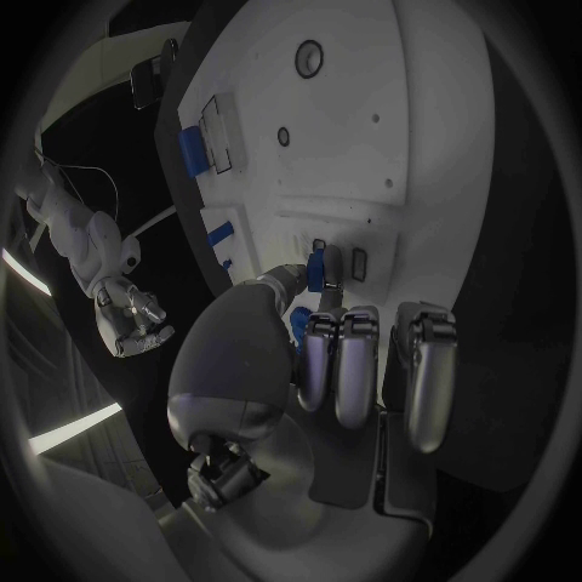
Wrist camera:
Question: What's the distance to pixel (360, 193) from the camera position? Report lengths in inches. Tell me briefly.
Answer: Pixel (360, 193) appears at a camera distance of 3.6 in.

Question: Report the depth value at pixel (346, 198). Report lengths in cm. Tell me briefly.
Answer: The camera sees pixel (346, 198) at a depth of 9.8 cm.

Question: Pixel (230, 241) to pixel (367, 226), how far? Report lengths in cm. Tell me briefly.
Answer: The real-world distance between pixel (230, 241) and pixel (367, 226) is approximately 20.0 cm.

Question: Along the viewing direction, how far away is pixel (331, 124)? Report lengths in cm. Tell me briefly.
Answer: Looking through the camera, pixel (331, 124) is about 7.9 cm away.

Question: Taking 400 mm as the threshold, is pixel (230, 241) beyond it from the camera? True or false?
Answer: False.

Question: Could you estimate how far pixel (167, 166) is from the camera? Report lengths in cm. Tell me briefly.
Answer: Along the camera's viewing axis, pixel (167, 166) is 36.7 cm out.

